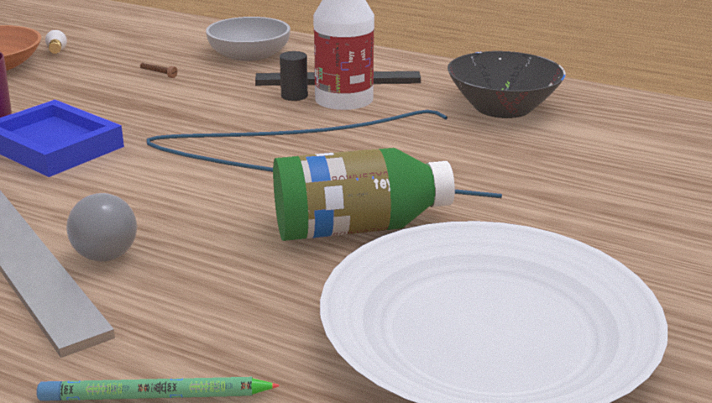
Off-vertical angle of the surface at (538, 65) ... 31 degrees
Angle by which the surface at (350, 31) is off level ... 90 degrees
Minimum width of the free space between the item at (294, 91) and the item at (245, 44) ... 0.08 metres
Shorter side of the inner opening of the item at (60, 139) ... 0.05 metres
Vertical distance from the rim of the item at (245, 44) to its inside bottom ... 0.02 metres
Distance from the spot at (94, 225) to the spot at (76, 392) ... 0.13 metres
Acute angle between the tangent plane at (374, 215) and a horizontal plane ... 82 degrees
